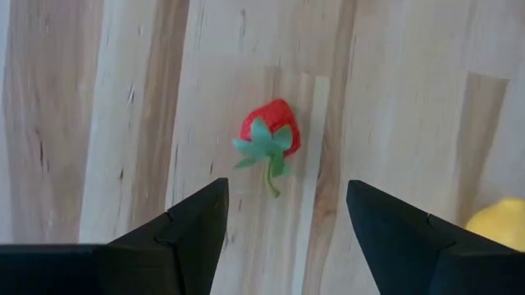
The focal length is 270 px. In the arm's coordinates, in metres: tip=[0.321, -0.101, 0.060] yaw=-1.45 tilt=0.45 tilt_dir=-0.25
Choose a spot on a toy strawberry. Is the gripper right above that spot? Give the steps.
Toy strawberry: pixel (268, 142)
Where the gripper would land: (267, 188)
Offset right in the picture ≈ -0.004 m
Offset up in the picture ≈ 0.025 m
Picture right, in the arm's axes = (cos(yaw), sin(yaw)) = (cos(-1.45), sin(-1.45)) = (0.121, -0.993)
Picture up, in the arm's axes = (-sin(yaw), cos(yaw)) = (0.993, 0.121)
Move = offset right × picture right + offset up × picture up = -0.004 × (0.121, -0.993) + 0.025 × (0.993, 0.121) = (0.024, 0.007) m
Target = tip + move = (0.321, -0.101) + (0.024, 0.007) = (0.345, -0.094) m
Distance to move = √(0.024² + 0.007²) = 0.025 m
Lined up (within 0.02 m)? 0.025 ≥ 0.02, so no
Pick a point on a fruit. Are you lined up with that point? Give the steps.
Fruit: pixel (496, 222)
Where the gripper would land: (267, 188)
Offset right in the picture ≈ 0.134 m
Offset up in the picture ≈ -0.020 m
Picture right, in the arm's axes = (cos(yaw), sin(yaw)) = (cos(-1.45), sin(-1.45)) = (0.121, -0.993)
Picture up, in the arm's axes = (-sin(yaw), cos(yaw)) = (0.993, 0.121)
Move = offset right × picture right + offset up × picture up = 0.134 × (0.121, -0.993) + (-0.020) × (0.993, 0.121) = (-0.004, -0.135) m
Target = tip + move = (0.321, -0.101) + (-0.004, -0.135) = (0.317, -0.236) m
Distance to move = √((-0.004)² + (-0.135)²) = 0.135 m
Lined up (within 0.02 m)? 0.135 ≥ 0.02, so no
